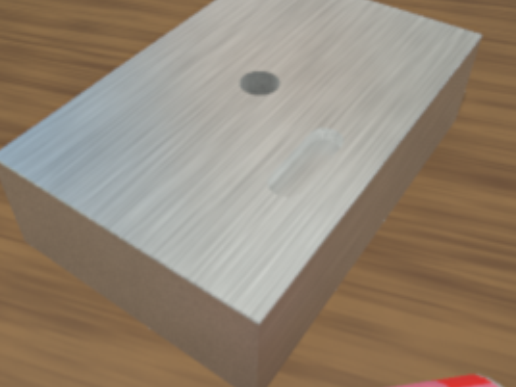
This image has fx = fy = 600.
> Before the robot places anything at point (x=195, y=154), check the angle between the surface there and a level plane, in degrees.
0°.
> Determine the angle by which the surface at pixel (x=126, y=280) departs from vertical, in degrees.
0°.
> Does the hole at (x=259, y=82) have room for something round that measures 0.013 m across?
Yes.
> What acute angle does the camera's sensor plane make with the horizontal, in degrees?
43°.
